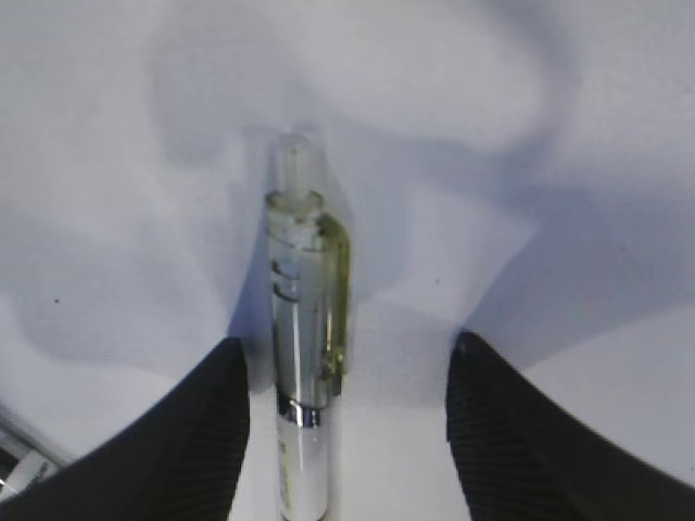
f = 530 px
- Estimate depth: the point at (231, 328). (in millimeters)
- I'd say 118 millimeters.
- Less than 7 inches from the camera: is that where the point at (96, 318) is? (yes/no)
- yes
